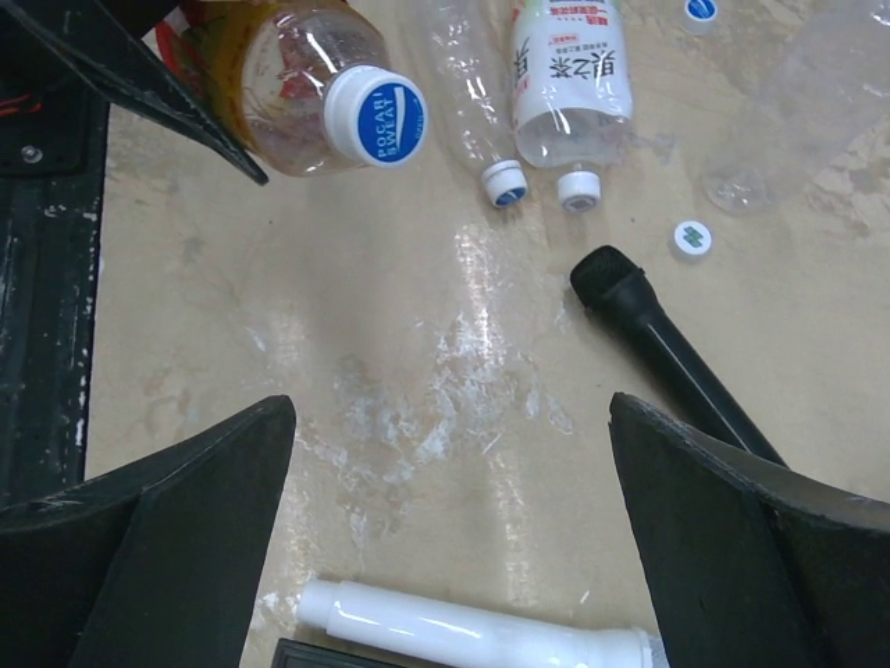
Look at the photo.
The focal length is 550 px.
Prompt: From the camera's view, to reach the white tube, which way must the bottle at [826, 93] travel horizontally?
Response: left

Prompt: Is the white cap at [376, 110] left of the claw? Write 1 for yes and 0 for no.
Response: 1

Prompt: compared to the bottle, is the white cap at [376, 110] farther from or closer to the camera?
Response: closer

